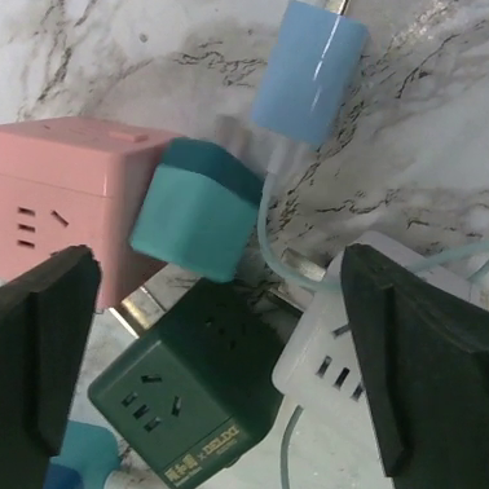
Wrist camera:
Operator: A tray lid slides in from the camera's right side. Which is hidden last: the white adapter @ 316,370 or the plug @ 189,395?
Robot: the plug
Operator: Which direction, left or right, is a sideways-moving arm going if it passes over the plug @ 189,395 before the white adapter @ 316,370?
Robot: right
